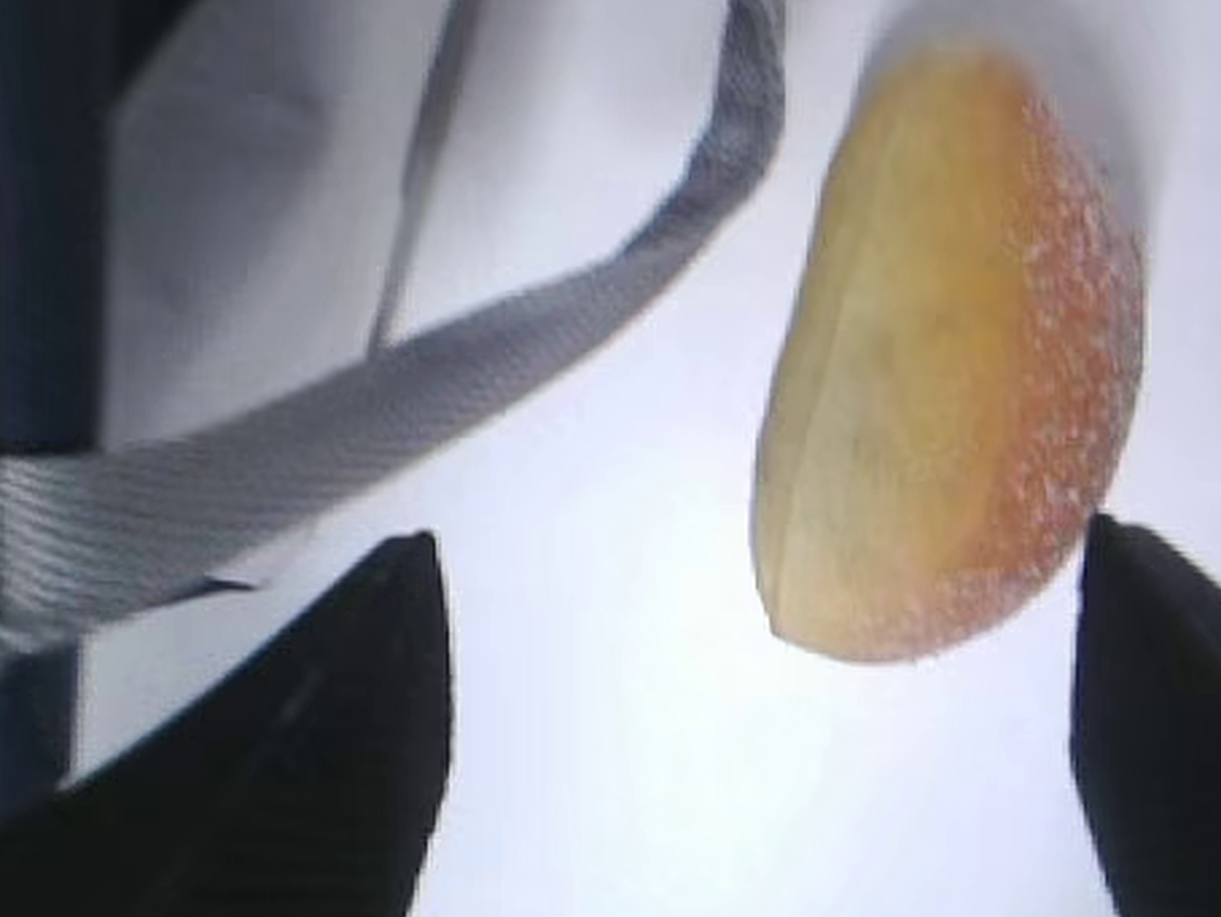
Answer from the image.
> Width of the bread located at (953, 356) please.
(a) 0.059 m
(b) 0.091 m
a
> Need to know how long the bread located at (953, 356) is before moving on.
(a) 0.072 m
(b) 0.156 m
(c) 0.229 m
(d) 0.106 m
d
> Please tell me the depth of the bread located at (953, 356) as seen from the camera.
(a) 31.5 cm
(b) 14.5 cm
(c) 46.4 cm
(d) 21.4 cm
d
